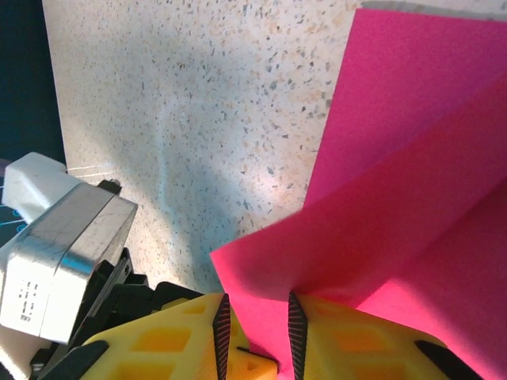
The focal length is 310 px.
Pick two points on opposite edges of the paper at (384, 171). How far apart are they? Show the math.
Real span: about 13.8 cm
Edge pixels: (274, 357), (474, 21)
Span in the image = sqrt((474 - 274)^2 + (357 - 21)^2) = 391 px
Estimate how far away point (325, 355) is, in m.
0.06
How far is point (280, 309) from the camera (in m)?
0.10
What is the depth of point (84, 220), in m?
0.11
